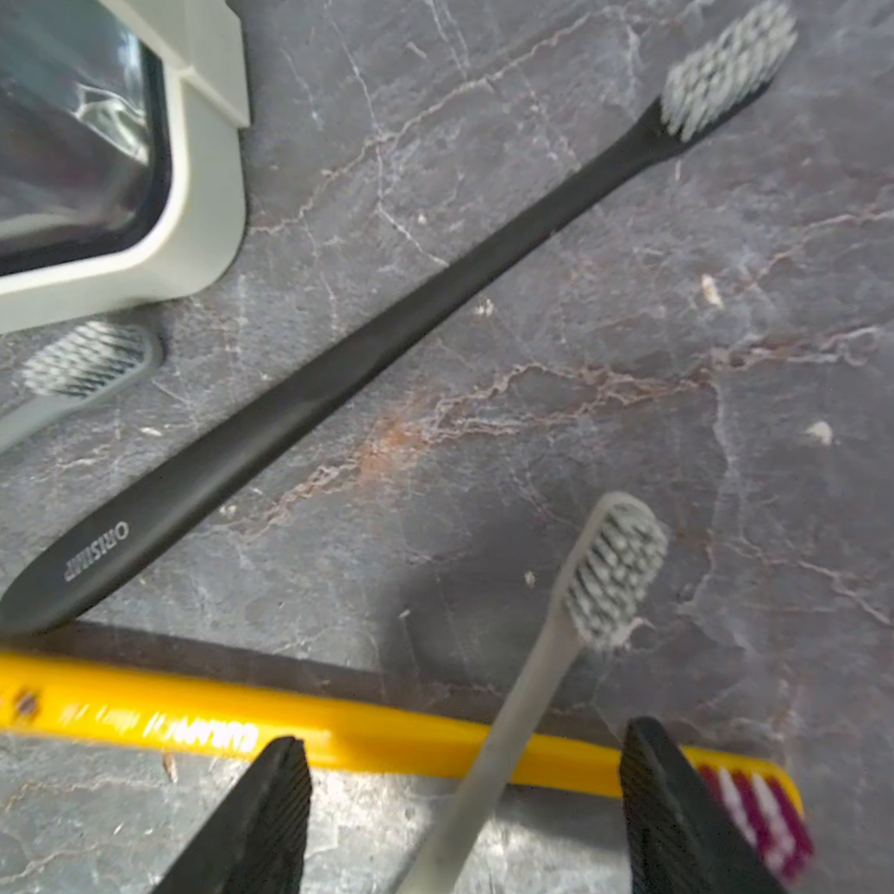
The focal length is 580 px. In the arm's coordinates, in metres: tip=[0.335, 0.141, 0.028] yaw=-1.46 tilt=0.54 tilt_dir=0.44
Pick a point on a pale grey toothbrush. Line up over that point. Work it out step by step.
Pale grey toothbrush: at (103, 355)
Spot straight below the gripper: (474, 740)
Offset right in the picture ≈ -0.071 m
Offset up in the picture ≈ 0.068 m
Picture right, in the arm's axes = (cos(yaw), sin(yaw)) = (cos(-1.46), sin(-1.46)) = (0.111, -0.994)
Picture up, in the arm's axes = (-sin(yaw), cos(yaw)) = (0.994, 0.111)
Move = offset right × picture right + offset up × picture up = -0.071 × (0.111, -0.994) + 0.068 × (0.994, 0.111) = (0.060, 0.078) m
Goal = tip + move = (0.335, 0.141) + (0.060, 0.078) = (0.395, 0.219) m
Length of the move = √(0.060² + 0.078²) = 0.098 m
Lined up before moving (within 0.02 m)? 0.098 ≥ 0.02, so no
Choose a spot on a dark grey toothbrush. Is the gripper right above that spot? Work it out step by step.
Dark grey toothbrush: at (724, 75)
Spot straight below the gripper: (474, 740)
Offset right in the picture ≈ 0.046 m
Offset up in the picture ≈ 0.114 m
Picture right, in the arm's axes = (cos(yaw), sin(yaw)) = (cos(-1.46), sin(-1.46)) = (0.111, -0.994)
Picture up, in the arm's axes = (-sin(yaw), cos(yaw)) = (0.994, 0.111)
Move = offset right × picture right + offset up × picture up = 0.046 × (0.111, -0.994) + 0.114 × (0.994, 0.111) = (0.118, -0.033) m
Goal = tip + move = (0.335, 0.141) + (0.118, -0.033) = (0.453, 0.108) m
Length of the move = √(0.118² + (-0.033)²) = 0.123 m
Lined up (within 0.02 m)? 0.123 ≥ 0.02, so no
